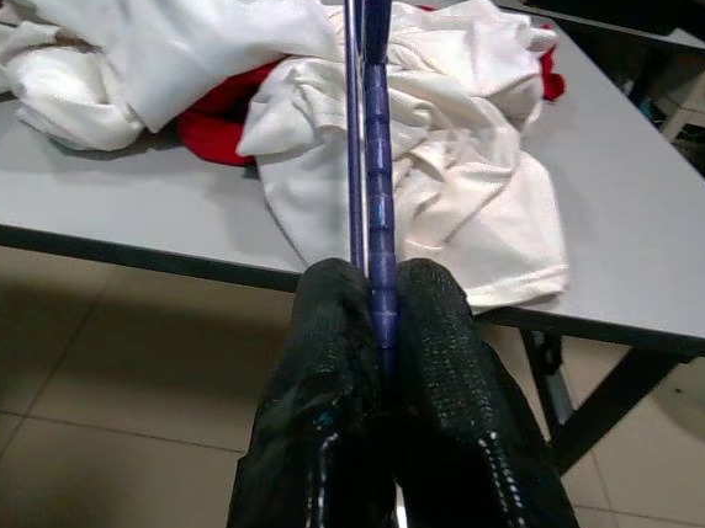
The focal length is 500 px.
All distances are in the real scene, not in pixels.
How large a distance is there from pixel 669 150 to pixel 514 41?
0.862 ft

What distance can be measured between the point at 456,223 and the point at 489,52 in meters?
0.142

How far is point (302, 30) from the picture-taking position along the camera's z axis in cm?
31.3

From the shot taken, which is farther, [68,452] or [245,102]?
[68,452]

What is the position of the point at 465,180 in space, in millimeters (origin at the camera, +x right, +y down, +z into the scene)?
(65, -48, 286)

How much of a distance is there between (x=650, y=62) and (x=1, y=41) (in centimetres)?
103.8

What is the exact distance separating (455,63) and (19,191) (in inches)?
11.03

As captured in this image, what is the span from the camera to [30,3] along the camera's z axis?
1.064 ft

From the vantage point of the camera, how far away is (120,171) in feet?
1.015

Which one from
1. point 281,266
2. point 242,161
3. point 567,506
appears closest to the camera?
point 567,506

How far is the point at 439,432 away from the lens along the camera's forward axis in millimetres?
59

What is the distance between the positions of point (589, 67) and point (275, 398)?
746 millimetres

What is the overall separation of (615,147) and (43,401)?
1.016 meters

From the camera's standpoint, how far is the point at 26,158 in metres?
0.300

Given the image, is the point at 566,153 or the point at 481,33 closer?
the point at 481,33

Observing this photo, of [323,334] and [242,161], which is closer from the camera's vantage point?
[323,334]

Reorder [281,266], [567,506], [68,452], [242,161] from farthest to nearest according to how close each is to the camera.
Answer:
[68,452]
[242,161]
[281,266]
[567,506]

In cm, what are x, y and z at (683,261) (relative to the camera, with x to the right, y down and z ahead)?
(23.9, -0.2, 36.4)

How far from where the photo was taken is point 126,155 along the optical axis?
322mm

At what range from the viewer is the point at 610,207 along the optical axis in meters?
0.398

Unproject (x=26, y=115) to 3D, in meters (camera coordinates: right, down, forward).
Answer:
(-0.199, -0.091, 0.297)

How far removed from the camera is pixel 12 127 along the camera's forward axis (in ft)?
1.049

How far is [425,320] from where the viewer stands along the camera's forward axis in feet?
0.239
